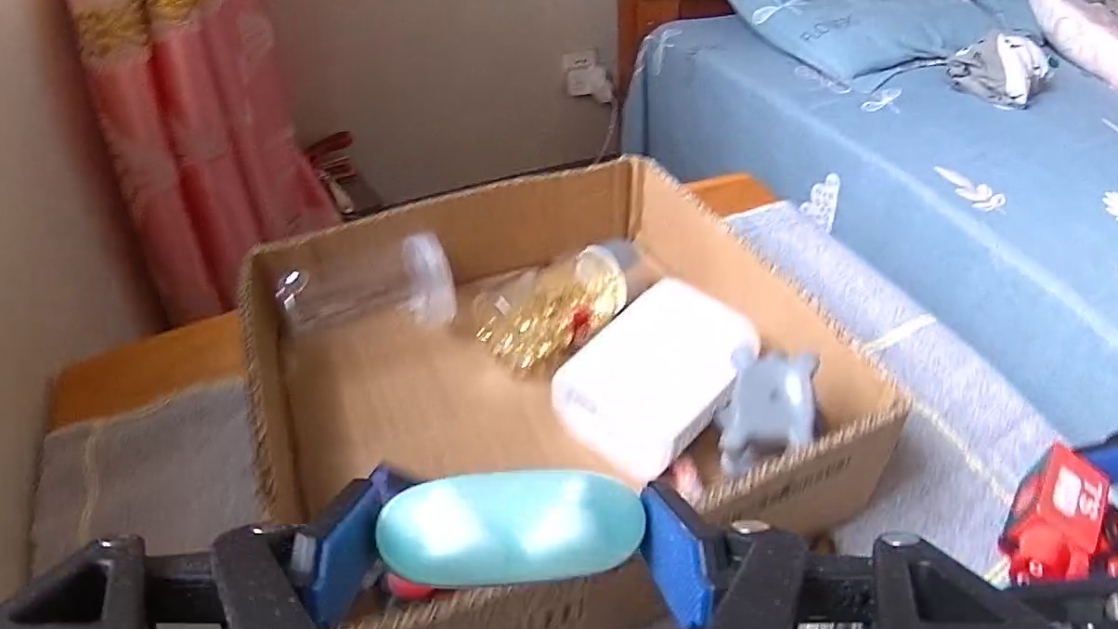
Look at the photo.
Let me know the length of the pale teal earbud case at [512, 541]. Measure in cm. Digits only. 5.3
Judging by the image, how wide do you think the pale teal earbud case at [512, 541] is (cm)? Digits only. 2.3
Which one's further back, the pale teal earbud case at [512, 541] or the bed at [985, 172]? bed
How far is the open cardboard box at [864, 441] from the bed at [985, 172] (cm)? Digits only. 77.9
